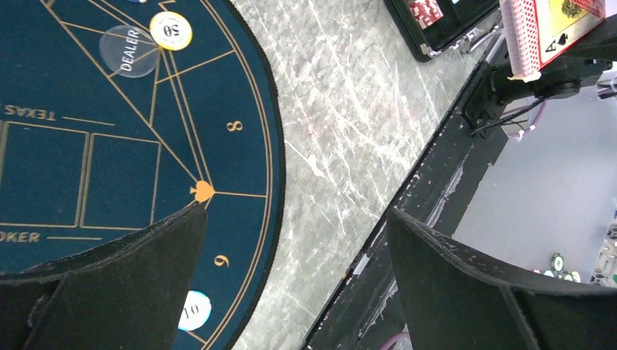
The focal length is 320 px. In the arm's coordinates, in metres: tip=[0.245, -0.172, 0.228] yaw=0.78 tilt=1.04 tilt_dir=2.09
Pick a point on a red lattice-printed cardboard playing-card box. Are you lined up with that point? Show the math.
Red lattice-printed cardboard playing-card box: at (547, 25)
Going straight down, the gripper lands at: (224, 209)
Error right in the picture: about 0.196 m
Error up in the picture: about 0.140 m
Picture right, in the arm's axes = (cos(yaw), sin(yaw)) = (cos(0.78), sin(0.78)) = (0.711, 0.703)
Picture up, in the arm's axes = (-sin(yaw), cos(yaw)) = (-0.703, 0.711)
Move = error right * picture right + error up * picture up = 0.196 * (0.711, 0.703) + 0.140 * (-0.703, 0.711) = (0.041, 0.237) m
Target = tip + move = (0.245, -0.172) + (0.041, 0.237) = (0.286, 0.065) m
Distance to move = sqrt(0.041^2 + 0.237^2) = 0.241 m
Lined up (within 0.02 m)? 0.241 >= 0.02, so no
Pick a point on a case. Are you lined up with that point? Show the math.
Case: at (429, 40)
Going straight down, the gripper lands at: (224, 209)
Error right in the picture: about 0.272 m
Error up in the picture: about 0.240 m
Picture right, in the arm's axes = (cos(yaw), sin(yaw)) = (cos(0.78), sin(0.78)) = (0.711, 0.703)
Picture up, in the arm's axes = (-sin(yaw), cos(yaw)) = (-0.703, 0.711)
Move = error right * picture right + error up * picture up = 0.272 * (0.711, 0.703) + 0.240 * (-0.703, 0.711) = (0.025, 0.362) m
Target = tip + move = (0.245, -0.172) + (0.025, 0.362) = (0.270, 0.190) m
Distance to move = sqrt(0.025^2 + 0.362^2) = 0.363 m
Lined up (within 0.02 m)? 0.363 >= 0.02, so no
